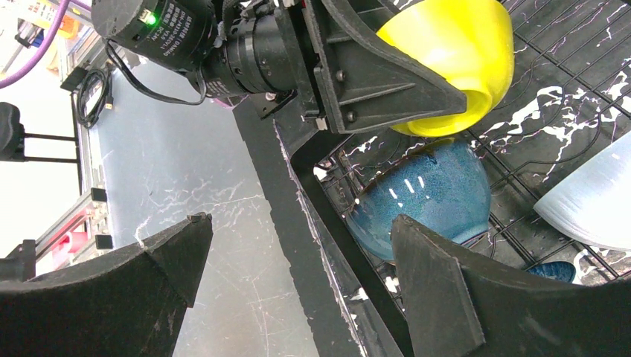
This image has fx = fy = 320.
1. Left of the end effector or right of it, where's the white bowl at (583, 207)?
right
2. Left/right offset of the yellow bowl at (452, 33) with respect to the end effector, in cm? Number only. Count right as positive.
9.2
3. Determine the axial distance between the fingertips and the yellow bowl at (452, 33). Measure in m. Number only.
0.111
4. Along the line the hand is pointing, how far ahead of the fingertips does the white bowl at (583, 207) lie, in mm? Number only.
26
